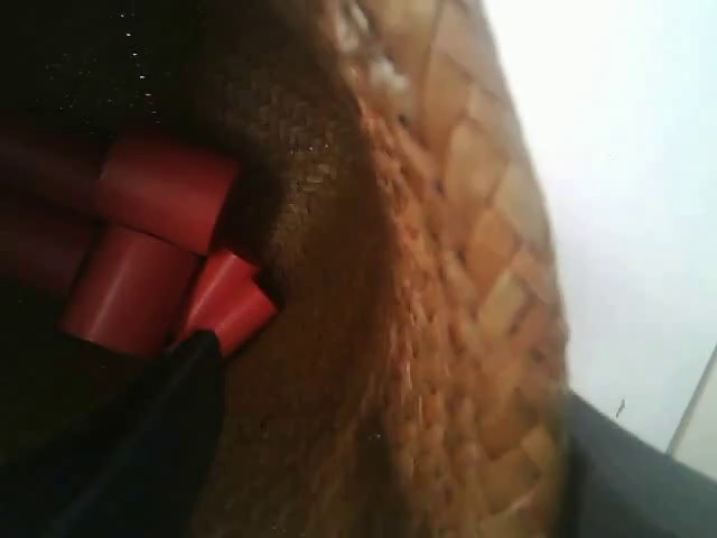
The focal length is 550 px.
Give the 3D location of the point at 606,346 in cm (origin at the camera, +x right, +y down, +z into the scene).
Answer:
(17.5, 7.1, 39.1)

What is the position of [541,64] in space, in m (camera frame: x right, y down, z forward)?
(0.125, -0.123, 0.377)

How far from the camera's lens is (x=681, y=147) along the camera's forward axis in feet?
1.32

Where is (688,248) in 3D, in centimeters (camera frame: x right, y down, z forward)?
(24.1, 0.2, 40.5)

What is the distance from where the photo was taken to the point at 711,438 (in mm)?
411

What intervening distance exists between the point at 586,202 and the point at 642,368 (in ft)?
0.41

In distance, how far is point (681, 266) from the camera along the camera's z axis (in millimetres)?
404

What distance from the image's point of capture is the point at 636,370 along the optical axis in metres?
0.40

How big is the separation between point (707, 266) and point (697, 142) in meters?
0.09

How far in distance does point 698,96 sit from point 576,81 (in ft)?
0.33

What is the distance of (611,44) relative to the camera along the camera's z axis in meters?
0.39

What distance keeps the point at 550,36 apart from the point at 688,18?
0.372ft

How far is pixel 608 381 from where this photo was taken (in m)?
0.39

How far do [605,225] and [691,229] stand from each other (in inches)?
2.79

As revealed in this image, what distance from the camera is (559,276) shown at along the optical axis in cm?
38.2

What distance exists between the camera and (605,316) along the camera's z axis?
0.39 m

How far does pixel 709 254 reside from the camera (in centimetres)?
40.9
